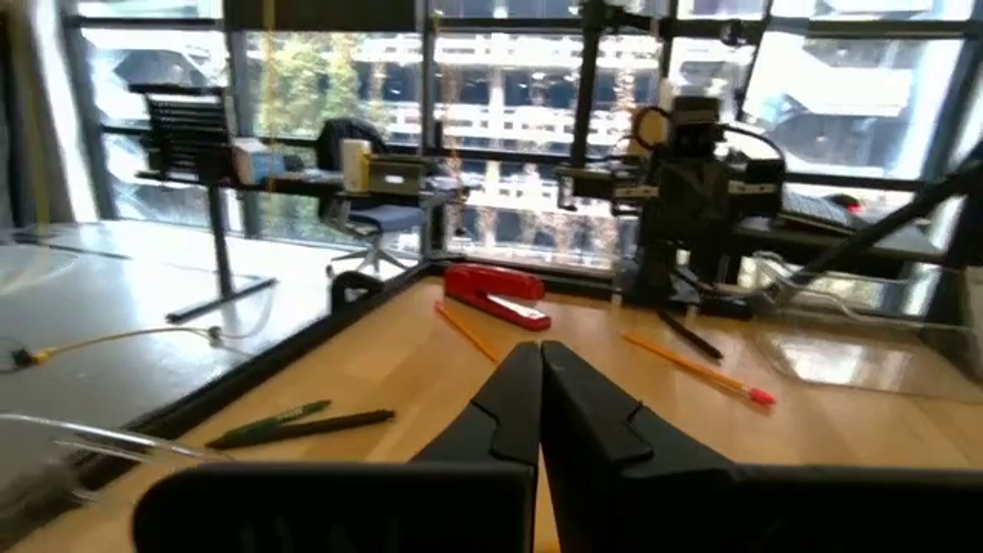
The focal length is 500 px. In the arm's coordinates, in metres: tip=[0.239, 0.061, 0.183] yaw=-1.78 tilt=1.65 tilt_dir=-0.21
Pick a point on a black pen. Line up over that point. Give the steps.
Black pen: pixel (292, 430)
Spot straight below the gripper: below the image
Offset right in the image ≈ -0.164 m
Offset up in the image ≈ 0.261 m
Image right, in the arm's axes = (cos(yaw), sin(yaw)) = (cos(-1.78), sin(-1.78)) = (-0.208, -0.978)
Image up, in the arm's axes = (-sin(yaw), cos(yaw)) = (0.978, -0.208)
Move = offset right × image right + offset up × image up = -0.164 × (-0.208, -0.978) + 0.261 × (0.978, -0.208) = (0.289, 0.106) m
Target = tip + move = (0.239, 0.061) + (0.289, 0.106) = (0.528, 0.167) m
Length of the move = √(0.289² + 0.106²) = 0.308 m
Lined up before the move (within 0.02 m)? 0.308 ≥ 0.02, so no
